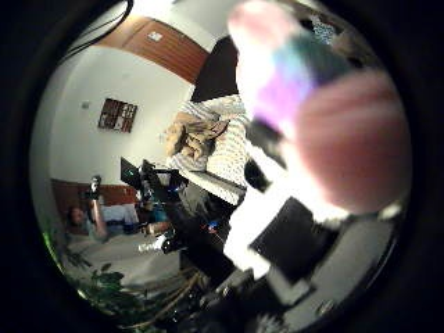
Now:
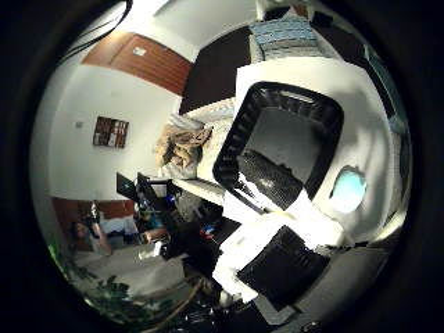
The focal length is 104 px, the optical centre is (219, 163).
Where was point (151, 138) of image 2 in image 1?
[161, 124]
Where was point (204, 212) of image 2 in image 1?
[210, 208]
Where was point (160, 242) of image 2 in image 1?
[163, 236]
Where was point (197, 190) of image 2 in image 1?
[205, 183]
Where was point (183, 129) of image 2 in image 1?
[198, 119]
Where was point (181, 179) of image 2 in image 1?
[189, 171]
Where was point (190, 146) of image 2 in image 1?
[204, 137]
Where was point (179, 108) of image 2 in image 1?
[192, 97]
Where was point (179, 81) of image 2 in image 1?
[193, 69]
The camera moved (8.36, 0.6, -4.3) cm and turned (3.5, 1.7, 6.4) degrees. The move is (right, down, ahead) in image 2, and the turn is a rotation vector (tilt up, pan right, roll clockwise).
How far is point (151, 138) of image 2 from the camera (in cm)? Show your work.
Match in image 1: (161, 124)
Lens distortion: too large to triangulate
Estimated depth ~ 202.0 cm
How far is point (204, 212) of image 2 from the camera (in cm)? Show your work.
Match in image 1: (210, 208)
Lens distortion: small
Without the rotation = (210, 208) rotated by (-3.5, -1.7, -6.4) degrees = (212, 217)
Shift in x = 212 - 204 = 8 px, too small to triangulate
Estimated depth ~ 101.5 cm
